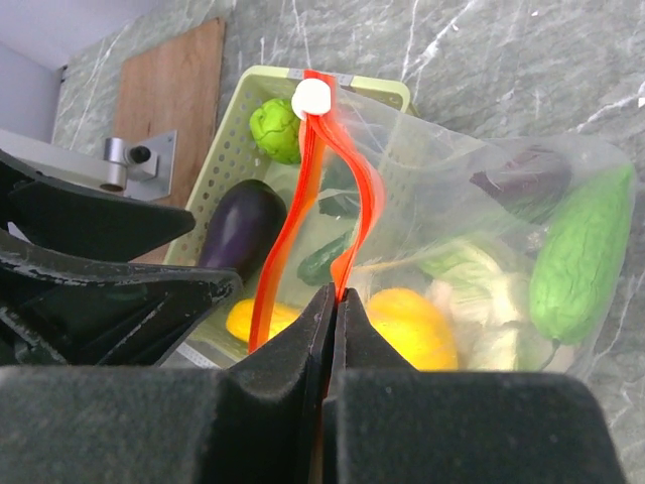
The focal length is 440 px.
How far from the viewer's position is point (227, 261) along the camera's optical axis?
46.0 centimetres

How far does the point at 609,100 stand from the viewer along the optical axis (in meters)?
0.345

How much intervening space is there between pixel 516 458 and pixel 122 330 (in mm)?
195

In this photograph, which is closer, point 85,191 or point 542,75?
point 85,191

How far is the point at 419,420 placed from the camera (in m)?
0.030

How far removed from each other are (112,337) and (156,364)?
29 millimetres

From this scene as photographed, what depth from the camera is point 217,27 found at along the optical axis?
64.2 cm

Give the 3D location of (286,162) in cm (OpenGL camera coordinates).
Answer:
(-3.8, 8.7, -48.6)

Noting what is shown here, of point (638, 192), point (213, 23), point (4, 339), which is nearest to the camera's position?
point (4, 339)

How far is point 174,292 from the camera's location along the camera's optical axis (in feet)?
0.665

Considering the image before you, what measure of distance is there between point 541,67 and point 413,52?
136mm

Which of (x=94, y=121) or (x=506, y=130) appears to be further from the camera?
(x=94, y=121)

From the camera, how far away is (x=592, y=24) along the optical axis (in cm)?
36.6

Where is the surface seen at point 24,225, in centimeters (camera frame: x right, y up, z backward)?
(-15.1, 0.8, -23.3)

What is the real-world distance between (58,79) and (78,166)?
0.546 m

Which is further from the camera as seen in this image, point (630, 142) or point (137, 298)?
point (630, 142)

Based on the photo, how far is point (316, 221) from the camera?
456 mm

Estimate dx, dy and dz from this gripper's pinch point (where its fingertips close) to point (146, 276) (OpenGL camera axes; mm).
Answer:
(-79, 3, -40)

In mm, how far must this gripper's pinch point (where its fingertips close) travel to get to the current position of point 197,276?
86

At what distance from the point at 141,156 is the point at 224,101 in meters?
0.133

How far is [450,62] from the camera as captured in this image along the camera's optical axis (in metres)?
0.434

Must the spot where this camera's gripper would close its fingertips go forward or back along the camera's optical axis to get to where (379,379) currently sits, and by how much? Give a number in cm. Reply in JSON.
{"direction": "back", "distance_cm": 11.7}

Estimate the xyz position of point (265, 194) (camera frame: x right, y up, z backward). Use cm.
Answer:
(-5.8, 4.9, -45.6)

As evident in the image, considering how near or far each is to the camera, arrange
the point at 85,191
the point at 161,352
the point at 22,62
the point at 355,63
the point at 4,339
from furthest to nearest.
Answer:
the point at 22,62, the point at 355,63, the point at 85,191, the point at 161,352, the point at 4,339

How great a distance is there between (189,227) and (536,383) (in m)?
0.269

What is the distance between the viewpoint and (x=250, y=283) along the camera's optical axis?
1.613 ft

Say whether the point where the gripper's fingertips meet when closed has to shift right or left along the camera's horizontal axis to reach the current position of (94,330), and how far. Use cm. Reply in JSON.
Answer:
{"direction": "left", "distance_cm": 10.0}
